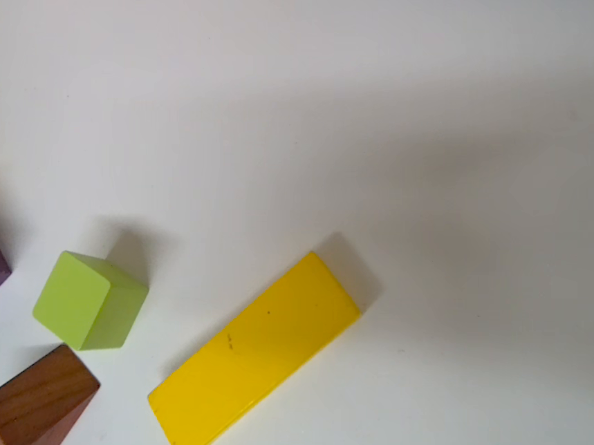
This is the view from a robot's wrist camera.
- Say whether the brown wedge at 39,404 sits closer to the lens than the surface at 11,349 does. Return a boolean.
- true
